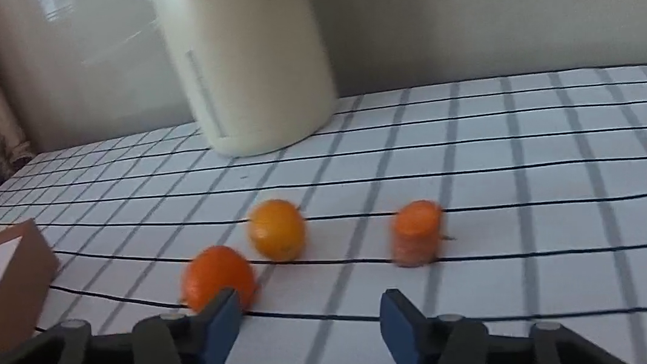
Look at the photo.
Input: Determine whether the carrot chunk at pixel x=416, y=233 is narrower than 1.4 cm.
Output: Nope.
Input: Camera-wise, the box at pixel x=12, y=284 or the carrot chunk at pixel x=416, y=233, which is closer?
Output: carrot chunk
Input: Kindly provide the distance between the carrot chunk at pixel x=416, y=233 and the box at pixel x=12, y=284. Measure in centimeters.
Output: 26.2
